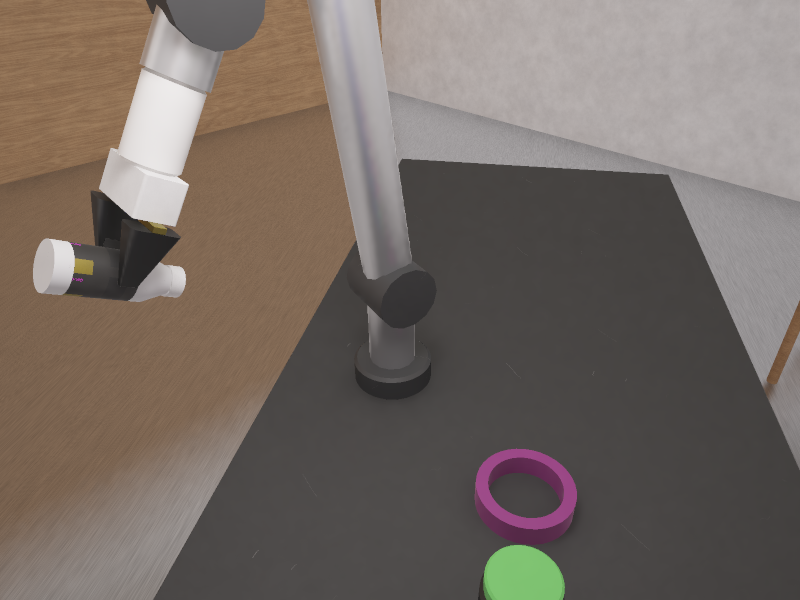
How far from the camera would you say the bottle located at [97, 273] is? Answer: 502 millimetres
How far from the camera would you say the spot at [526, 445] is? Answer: 689 millimetres
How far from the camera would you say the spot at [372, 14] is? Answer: 525 millimetres
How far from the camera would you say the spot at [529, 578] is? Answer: 443 millimetres
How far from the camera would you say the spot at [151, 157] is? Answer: 488 millimetres
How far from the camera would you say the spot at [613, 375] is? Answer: 789 millimetres
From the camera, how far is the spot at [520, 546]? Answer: 465 millimetres
